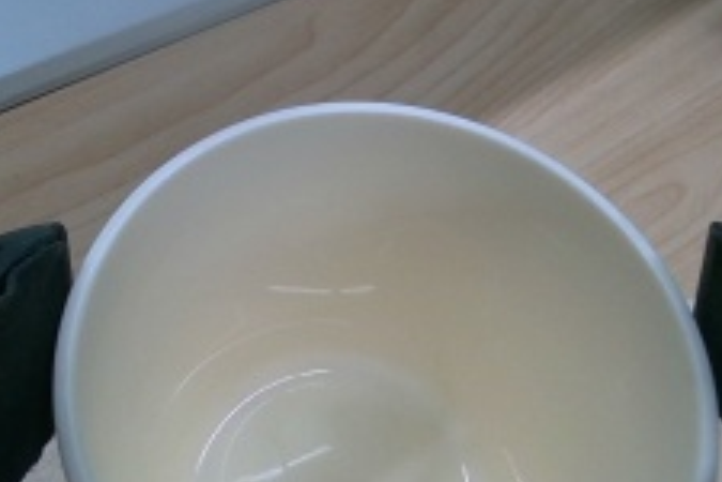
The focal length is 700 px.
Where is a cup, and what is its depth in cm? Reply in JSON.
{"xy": [389, 294], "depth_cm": 12.5}
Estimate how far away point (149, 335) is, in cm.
9.9
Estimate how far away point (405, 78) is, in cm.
24.6
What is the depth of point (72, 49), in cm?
22.2
